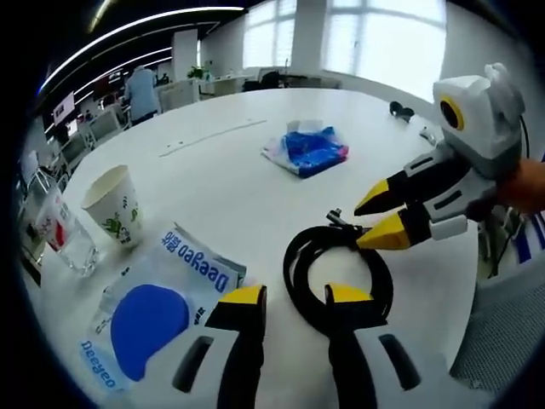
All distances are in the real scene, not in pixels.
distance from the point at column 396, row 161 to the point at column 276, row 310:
0.38 metres
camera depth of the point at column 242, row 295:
0.10 metres
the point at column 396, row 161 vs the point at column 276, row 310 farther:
the point at column 396, row 161
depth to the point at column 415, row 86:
1.34 metres
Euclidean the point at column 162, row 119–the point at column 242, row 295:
0.81 metres
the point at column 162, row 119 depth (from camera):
0.55 metres
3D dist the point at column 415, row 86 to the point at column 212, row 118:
2.22 metres
